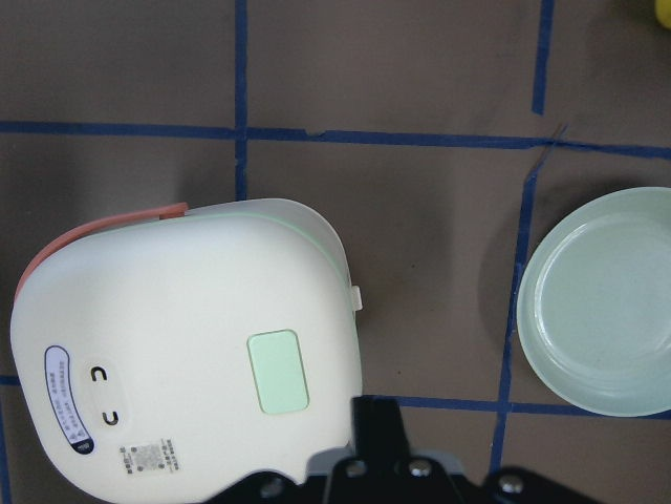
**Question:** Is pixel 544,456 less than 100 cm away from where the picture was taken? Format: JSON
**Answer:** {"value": true}

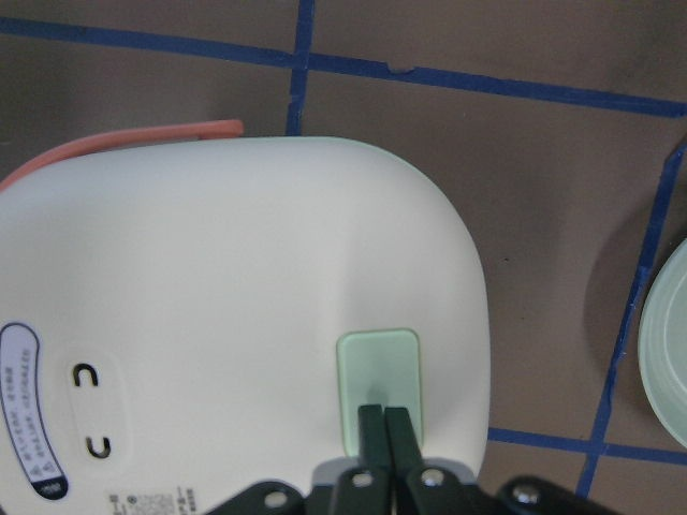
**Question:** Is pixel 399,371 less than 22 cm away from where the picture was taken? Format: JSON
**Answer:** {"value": true}

